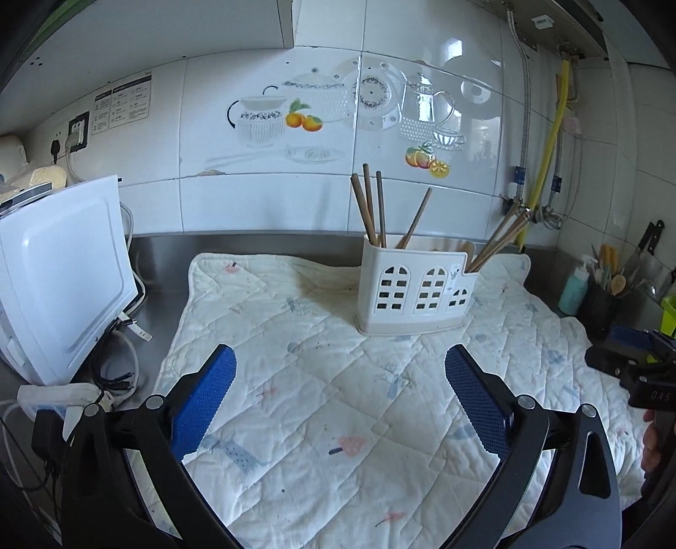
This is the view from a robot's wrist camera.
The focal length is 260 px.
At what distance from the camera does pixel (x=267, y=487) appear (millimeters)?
Around 168mm.
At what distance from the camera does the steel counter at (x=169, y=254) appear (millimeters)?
Around 445mm.
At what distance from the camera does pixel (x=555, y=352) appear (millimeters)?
Around 339mm.
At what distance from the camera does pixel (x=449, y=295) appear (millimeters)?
Around 385mm.
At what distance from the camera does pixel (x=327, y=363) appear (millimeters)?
Around 331mm.
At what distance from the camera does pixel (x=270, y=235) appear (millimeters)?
Around 456mm.
